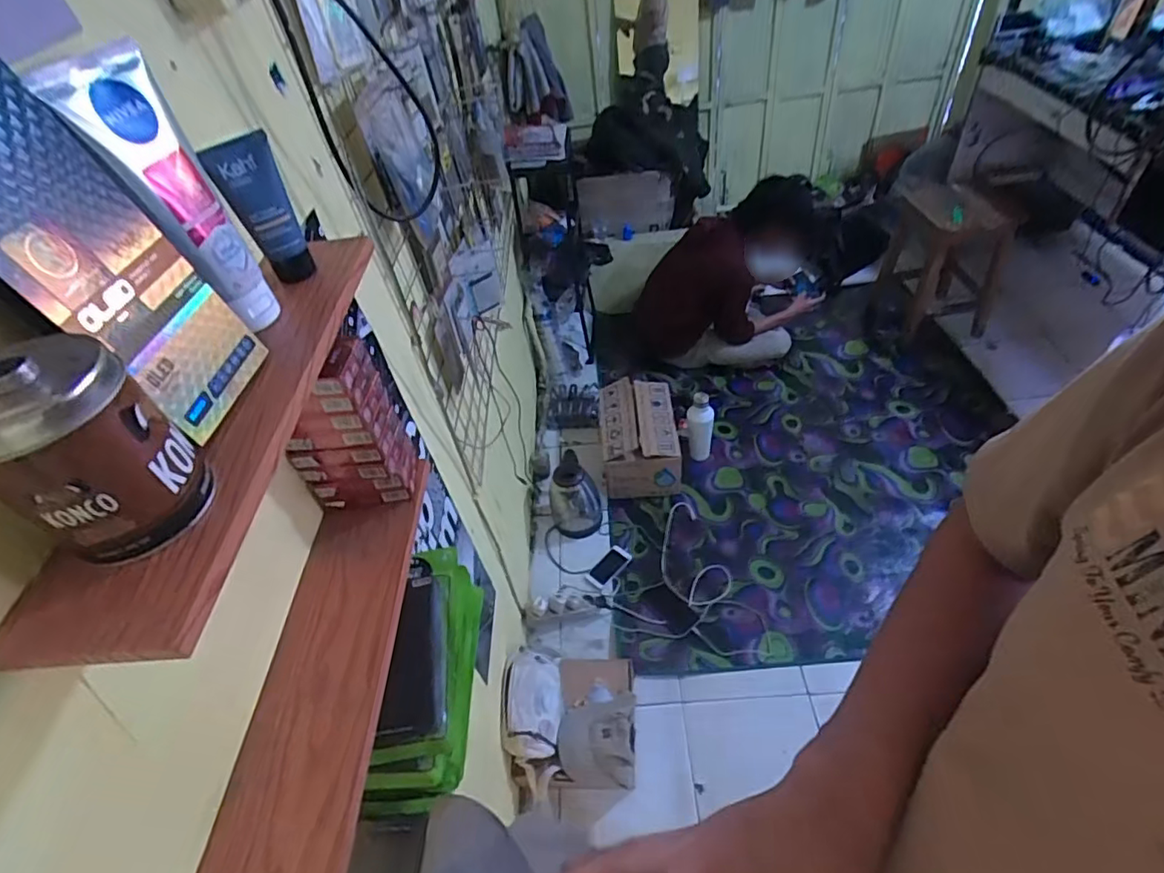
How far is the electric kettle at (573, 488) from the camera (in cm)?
173.8
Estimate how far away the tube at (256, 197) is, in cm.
46.5
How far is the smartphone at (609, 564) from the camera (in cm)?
164.8
